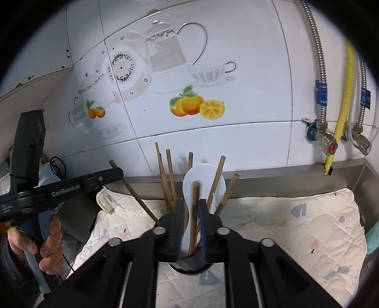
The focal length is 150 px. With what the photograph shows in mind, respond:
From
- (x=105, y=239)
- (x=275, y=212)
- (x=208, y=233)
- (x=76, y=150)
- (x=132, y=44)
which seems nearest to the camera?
(x=208, y=233)

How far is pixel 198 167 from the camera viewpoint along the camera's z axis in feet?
0.785

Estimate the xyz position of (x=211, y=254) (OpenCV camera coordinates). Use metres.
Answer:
(0.011, 0.047, 0.065)

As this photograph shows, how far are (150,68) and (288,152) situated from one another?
0.321 m

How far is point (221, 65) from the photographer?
194 millimetres

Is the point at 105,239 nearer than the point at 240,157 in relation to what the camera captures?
No

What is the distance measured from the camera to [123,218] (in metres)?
0.408

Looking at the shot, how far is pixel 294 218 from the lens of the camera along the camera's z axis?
0.264 metres

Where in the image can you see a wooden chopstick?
(195,213)

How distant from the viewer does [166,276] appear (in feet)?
0.805

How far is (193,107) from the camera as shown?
25.0 cm

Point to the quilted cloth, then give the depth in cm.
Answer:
[296, 224], 25.3 cm

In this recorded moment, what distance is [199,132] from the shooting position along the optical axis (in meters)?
0.277

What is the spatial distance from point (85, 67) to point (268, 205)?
540 mm

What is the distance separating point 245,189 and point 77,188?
30.4 centimetres

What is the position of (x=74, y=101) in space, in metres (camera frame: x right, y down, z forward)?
(-0.317, -0.169, 0.275)

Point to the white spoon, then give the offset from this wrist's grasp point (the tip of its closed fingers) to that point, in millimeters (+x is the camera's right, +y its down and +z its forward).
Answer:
[204, 174], offset (21, -19, 102)

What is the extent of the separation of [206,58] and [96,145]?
358mm

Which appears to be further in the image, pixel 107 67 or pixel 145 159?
pixel 145 159

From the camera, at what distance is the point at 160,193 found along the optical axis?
1.197 ft
